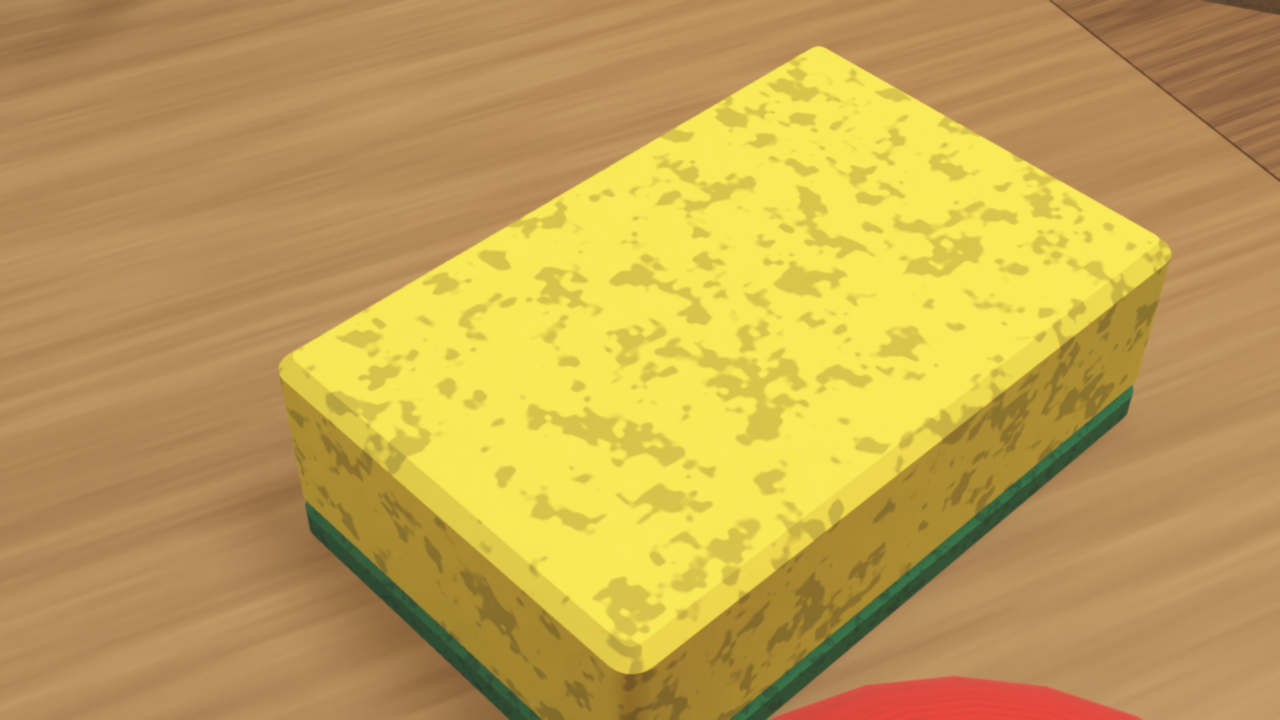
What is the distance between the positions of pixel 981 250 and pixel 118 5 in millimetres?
180

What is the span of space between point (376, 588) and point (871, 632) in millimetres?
64

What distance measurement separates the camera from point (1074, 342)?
226 mm

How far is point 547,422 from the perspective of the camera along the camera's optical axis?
211mm

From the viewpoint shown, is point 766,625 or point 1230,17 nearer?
point 766,625

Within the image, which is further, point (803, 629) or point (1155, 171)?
point (1155, 171)

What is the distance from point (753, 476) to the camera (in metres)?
0.20

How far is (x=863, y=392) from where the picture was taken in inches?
8.47

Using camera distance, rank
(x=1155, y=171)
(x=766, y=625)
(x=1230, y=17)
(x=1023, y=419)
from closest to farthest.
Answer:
(x=766, y=625), (x=1023, y=419), (x=1155, y=171), (x=1230, y=17)

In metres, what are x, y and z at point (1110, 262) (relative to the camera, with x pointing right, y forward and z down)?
(0.061, 0.232, -0.013)

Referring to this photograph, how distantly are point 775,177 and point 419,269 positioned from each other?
65 mm

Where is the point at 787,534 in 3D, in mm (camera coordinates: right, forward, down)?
(16, 200, 19)

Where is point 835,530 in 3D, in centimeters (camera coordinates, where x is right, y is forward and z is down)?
(2.2, 20.4, 1.9)

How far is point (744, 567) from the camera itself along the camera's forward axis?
0.20 metres

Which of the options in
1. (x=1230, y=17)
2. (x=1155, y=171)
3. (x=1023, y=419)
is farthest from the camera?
(x=1230, y=17)

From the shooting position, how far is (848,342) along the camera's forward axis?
0.22m

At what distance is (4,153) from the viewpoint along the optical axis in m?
0.30

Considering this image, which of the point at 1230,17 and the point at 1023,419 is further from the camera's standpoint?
the point at 1230,17

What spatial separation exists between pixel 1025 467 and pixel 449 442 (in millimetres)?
79

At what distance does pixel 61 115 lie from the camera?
308mm

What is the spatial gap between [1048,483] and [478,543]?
0.09m

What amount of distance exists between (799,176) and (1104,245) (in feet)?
0.14

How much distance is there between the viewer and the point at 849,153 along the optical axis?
0.25 meters
